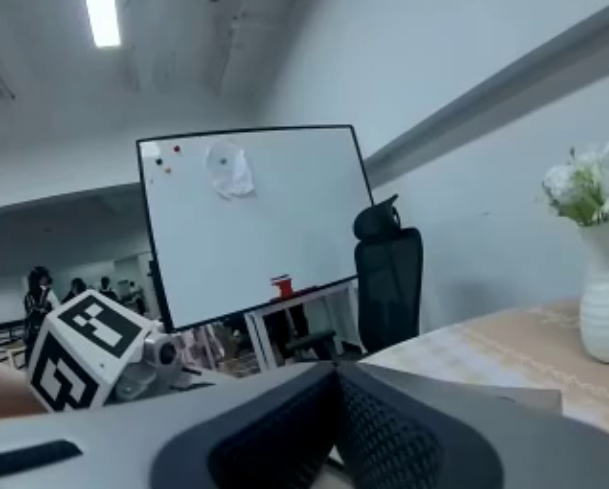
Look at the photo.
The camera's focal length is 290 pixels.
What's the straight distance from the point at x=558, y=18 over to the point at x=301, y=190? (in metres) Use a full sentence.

Going straight from the point at x=558, y=18 to the point at x=301, y=190 covers 1.32 m.

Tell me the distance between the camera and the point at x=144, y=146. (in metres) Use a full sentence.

In this image, the depth of the point at x=144, y=146 is roughly 1.26 m.

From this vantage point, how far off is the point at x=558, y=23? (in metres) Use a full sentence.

The point at x=558, y=23 is at a depth of 0.55 m.

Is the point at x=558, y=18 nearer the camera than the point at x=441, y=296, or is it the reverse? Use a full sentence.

Checking the point at x=558, y=18 against the point at x=441, y=296, the one with less depth is the point at x=558, y=18.

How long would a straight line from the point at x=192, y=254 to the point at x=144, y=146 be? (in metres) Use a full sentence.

The segment joining the point at x=192, y=254 and the point at x=144, y=146 has a length of 0.56 m.

